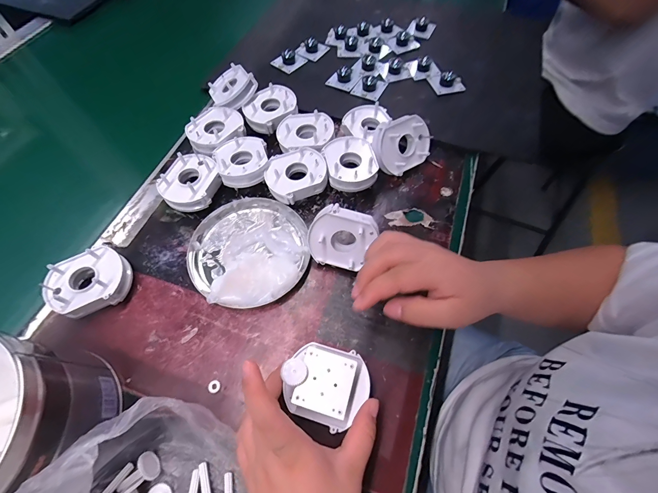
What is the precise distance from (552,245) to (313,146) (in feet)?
3.69

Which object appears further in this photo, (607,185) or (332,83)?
(607,185)

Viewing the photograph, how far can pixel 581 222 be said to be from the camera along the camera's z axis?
3.552 ft

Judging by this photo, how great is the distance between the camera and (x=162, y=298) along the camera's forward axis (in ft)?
1.05

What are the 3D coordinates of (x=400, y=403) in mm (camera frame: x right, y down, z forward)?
(63, 137, 272)

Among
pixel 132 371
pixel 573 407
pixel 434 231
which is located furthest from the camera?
pixel 434 231

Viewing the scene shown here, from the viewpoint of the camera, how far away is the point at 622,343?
0.22 metres

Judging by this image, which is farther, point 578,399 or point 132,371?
point 132,371

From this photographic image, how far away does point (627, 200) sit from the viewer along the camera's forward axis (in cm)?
106.5

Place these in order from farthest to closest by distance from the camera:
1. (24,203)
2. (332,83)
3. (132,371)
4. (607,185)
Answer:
1. (607,185)
2. (24,203)
3. (332,83)
4. (132,371)

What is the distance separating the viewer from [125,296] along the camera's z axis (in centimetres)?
30.8

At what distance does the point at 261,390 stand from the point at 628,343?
0.842 feet

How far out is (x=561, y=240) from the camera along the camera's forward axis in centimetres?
111.0

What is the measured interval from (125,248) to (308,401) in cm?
26.6

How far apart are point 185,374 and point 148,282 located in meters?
0.11

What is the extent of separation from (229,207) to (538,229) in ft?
3.54

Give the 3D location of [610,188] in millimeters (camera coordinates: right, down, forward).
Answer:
(931, -191, 1025)

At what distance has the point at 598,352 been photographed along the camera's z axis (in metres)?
0.24

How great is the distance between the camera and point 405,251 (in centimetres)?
24.5

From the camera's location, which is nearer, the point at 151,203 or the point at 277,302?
the point at 277,302

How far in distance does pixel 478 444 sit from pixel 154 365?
12.91 inches

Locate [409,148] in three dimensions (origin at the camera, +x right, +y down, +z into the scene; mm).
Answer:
(100, -121, 385)

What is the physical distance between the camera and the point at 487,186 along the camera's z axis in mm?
1026
